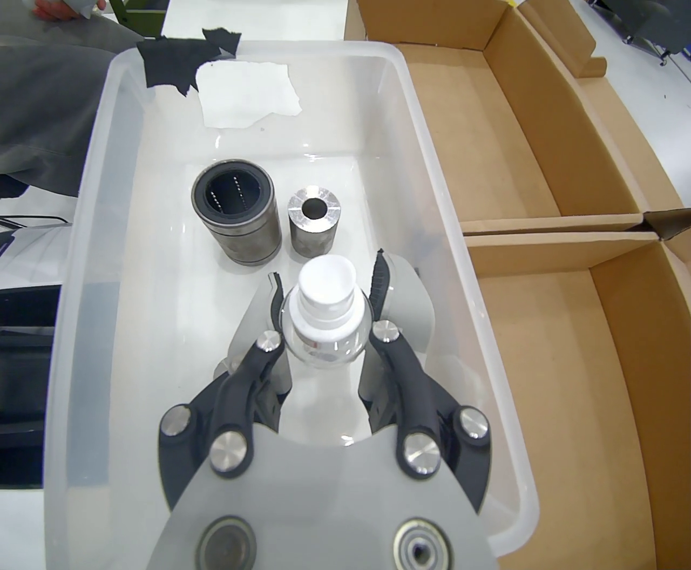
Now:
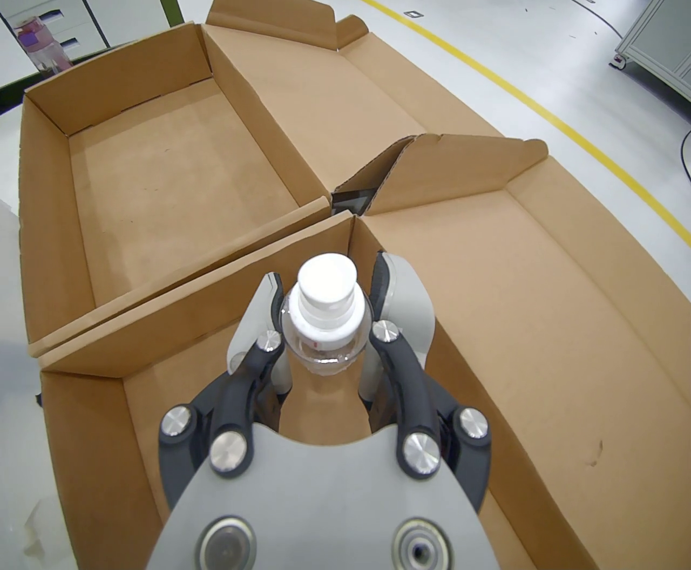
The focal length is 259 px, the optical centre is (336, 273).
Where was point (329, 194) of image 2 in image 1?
[641, 213]
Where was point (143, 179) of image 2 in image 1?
[425, 117]
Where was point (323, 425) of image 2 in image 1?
[560, 385]
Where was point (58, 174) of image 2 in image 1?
hidden
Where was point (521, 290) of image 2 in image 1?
out of view
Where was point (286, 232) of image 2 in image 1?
[614, 228]
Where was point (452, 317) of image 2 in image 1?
out of view
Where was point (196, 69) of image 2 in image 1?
[477, 39]
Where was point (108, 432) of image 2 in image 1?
hidden
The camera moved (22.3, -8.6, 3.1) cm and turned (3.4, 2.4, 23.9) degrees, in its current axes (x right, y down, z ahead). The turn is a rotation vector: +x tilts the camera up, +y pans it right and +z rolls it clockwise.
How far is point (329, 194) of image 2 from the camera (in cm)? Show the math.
In image 1: (641, 213)
Lens distortion: too large to triangulate
Estimated depth ≈ 18.1 cm
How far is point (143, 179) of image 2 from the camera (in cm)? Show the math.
In image 1: (425, 117)
Lens distortion: small
With the camera's turn undone = (425, 117) rotated by (-3.4, -2.4, -23.9) degrees = (346, 119)
Shift in x = 346 - 143 = 203 px
Pixels from centre = 346 - 336 = 10 px
Depth = (focal length × move right - pixels from centre × move ahead) / shift = (259 × 22.3 - 10 × 3.1) / 203 = (5775.7 - 31) / 203 = 5744.7 / 203 = 28.3 cm
